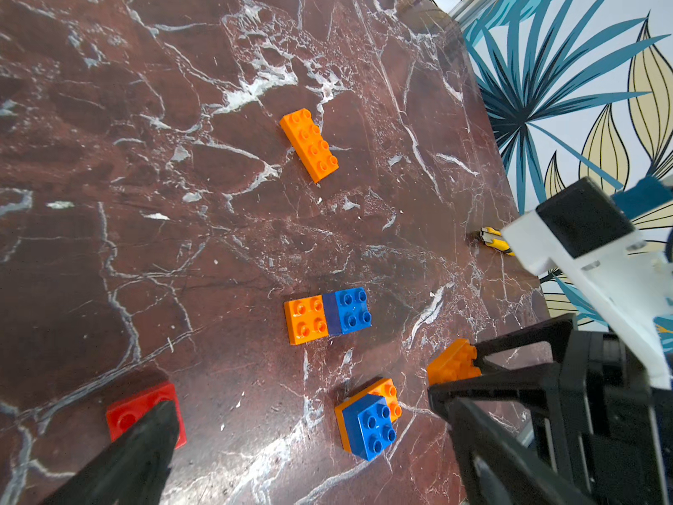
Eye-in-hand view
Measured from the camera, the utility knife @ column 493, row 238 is 46.7 cm away.
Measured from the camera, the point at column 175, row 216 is 18.9 cm away.
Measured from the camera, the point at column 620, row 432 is 12.7 cm away.
